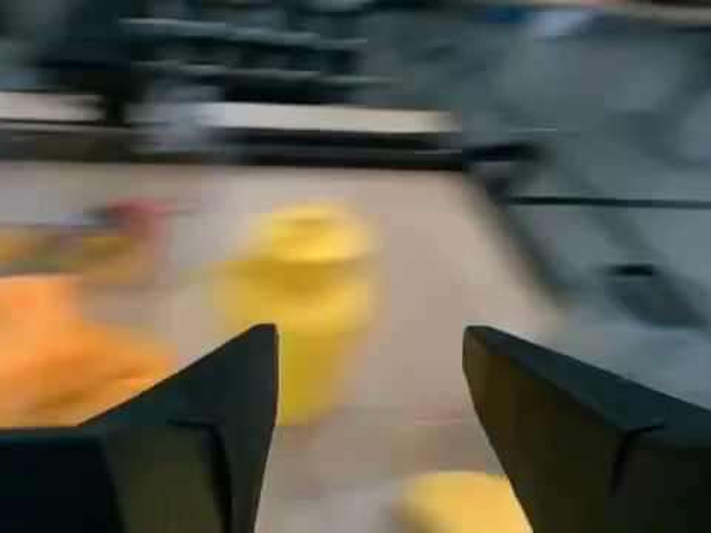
Input: Please tell me whether the spot at pixel column 19, row 464 or the spot at pixel column 486, row 400 is farther from the camera.
Output: spot at pixel column 486, row 400
Input: In this photo, does the yellow bottle at pixel column 307, row 302 lie less than 200 millimetres from the point the shot was taken from?
Output: no
Input: Please compute the straight-line distance between the spot at pixel column 19, row 464 and the yellow bottle at pixel column 307, row 302. (in millimetres) Number only.
Output: 213
Input: Which has the larger depth value, the spot at pixel column 492, row 378 or the spot at pixel column 464, row 415?
Output: spot at pixel column 464, row 415
Input: Compute the depth of the spot at pixel column 648, row 413 in camera coordinates. (in millimetres) Number only.
Output: 63
Input: Distance from camera to the spot at pixel column 565, row 415: does it exceed 30 millimetres?
Output: yes
